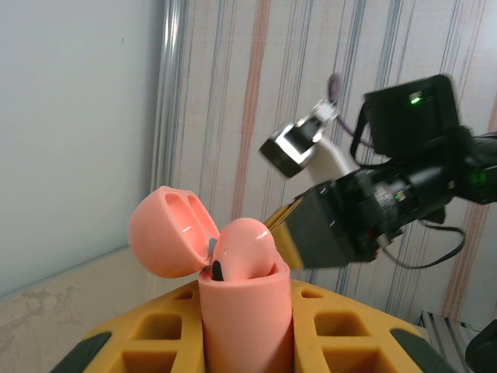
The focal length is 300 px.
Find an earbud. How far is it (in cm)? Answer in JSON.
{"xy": [244, 254], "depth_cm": 6.8}
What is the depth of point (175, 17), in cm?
81.5
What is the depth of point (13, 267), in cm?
62.3
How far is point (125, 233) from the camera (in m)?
0.90
